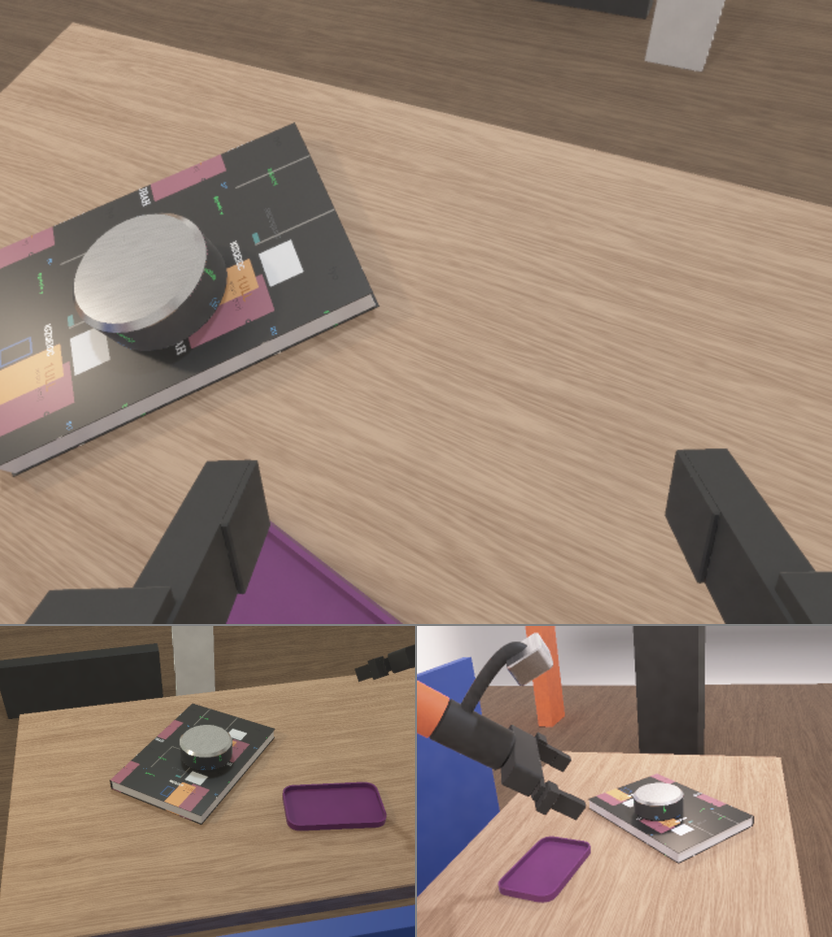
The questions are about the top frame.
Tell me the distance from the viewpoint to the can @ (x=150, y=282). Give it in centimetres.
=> 34.5 centimetres
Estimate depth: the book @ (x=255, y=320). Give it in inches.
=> 14.2 inches
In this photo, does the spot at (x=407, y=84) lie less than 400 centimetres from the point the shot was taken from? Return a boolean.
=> true
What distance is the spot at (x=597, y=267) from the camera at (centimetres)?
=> 35.5 centimetres
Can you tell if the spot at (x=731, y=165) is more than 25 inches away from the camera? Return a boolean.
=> true
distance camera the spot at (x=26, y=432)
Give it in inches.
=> 14.0 inches
